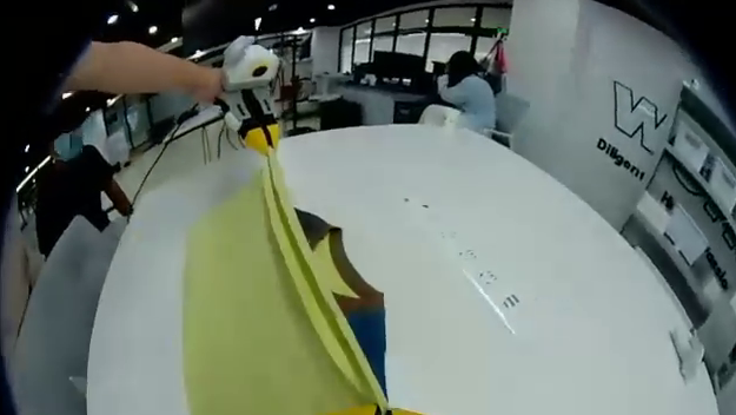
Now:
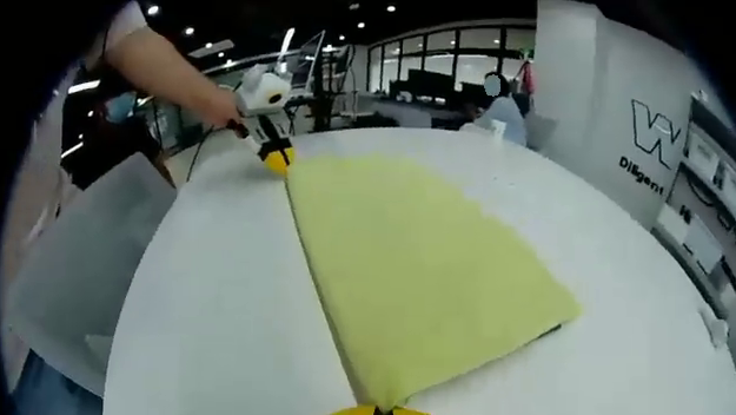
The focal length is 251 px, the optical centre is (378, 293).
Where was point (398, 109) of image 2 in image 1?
[362, 93]
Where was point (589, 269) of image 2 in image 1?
[488, 336]
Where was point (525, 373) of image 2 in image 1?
out of view
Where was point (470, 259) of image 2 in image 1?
[297, 362]
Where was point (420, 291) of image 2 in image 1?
[242, 402]
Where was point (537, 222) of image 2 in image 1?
[435, 269]
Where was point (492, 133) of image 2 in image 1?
[444, 123]
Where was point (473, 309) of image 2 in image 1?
out of view
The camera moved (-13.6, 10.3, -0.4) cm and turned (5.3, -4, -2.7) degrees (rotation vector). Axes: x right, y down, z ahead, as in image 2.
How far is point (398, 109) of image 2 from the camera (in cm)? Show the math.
Match in image 1: (362, 93)
Lens distortion: too large to triangulate
Estimated depth ≈ 205.9 cm
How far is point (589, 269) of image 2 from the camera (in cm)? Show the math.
Match in image 1: (488, 336)
Lens distortion: too large to triangulate
Estimated depth ≈ 23.0 cm
